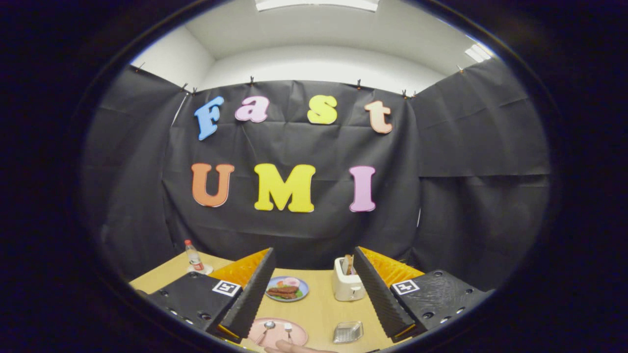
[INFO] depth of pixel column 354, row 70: 1.071 m
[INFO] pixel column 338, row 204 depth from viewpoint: 0.880 m
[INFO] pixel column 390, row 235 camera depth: 0.886 m
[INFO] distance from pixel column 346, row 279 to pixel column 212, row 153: 1.064 m
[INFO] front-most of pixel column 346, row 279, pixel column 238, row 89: Pixel column 346, row 279
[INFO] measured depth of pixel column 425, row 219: 0.790 m
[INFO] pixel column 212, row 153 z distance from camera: 0.837 m
